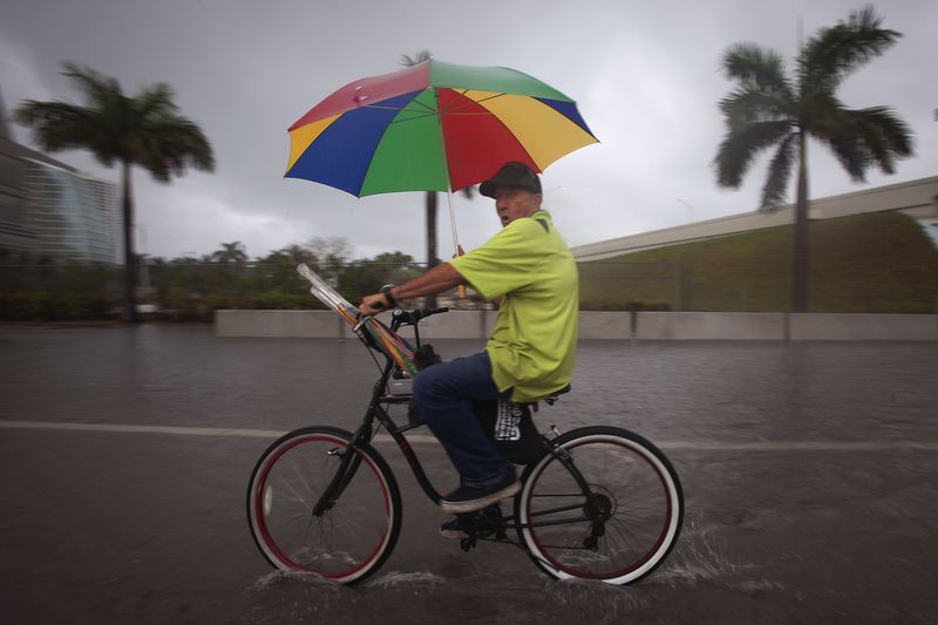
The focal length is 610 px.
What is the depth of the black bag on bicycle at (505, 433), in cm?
277.9
